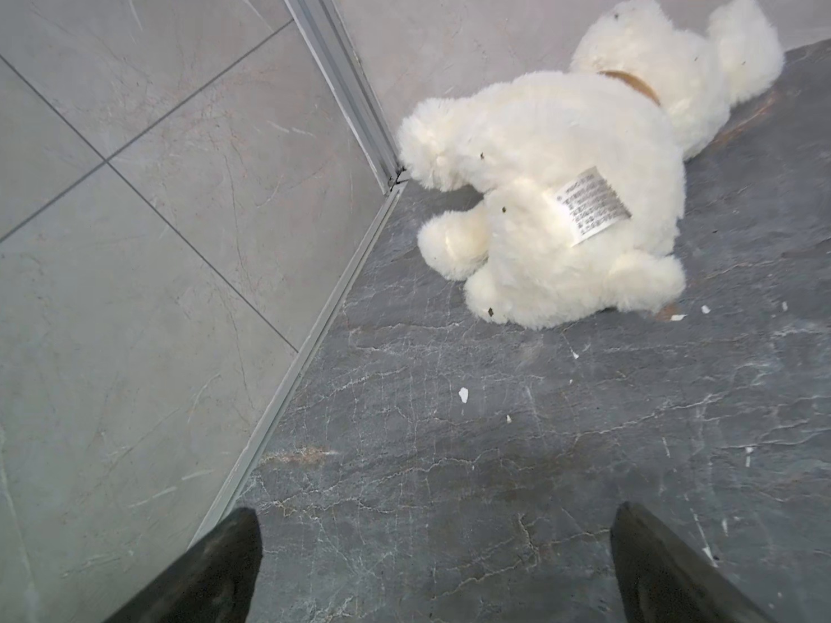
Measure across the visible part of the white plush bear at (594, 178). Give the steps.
Physical span ~ 22.3 cm
Edge pixels: (426, 262), (727, 113)
Span in pixels = sqrt((727 - 426)**2 + (262 - 113)**2) = 336 px
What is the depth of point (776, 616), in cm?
13.1
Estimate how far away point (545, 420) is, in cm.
20.7
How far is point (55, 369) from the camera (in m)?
0.246
